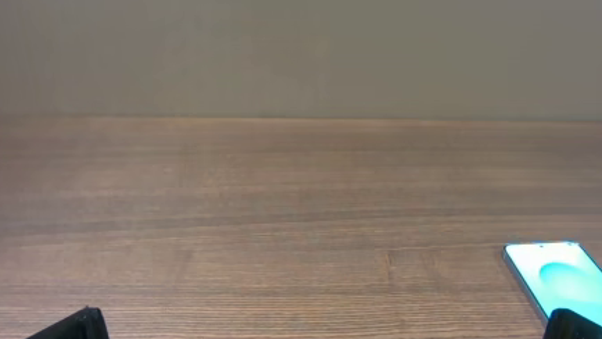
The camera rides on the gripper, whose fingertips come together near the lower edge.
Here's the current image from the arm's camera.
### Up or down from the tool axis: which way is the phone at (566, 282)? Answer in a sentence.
In the gripper frame, pointing straight at the phone at (566, 282) requires the gripper to move down.

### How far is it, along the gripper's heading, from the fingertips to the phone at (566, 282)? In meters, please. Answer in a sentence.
The remaining forward travel before the fingers are even with the phone at (566, 282) is 0.206 m.

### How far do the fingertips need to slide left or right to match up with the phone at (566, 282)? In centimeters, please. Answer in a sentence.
The arm's lateral step to align the jaws with the phone at (566, 282) is 18.5 cm right.

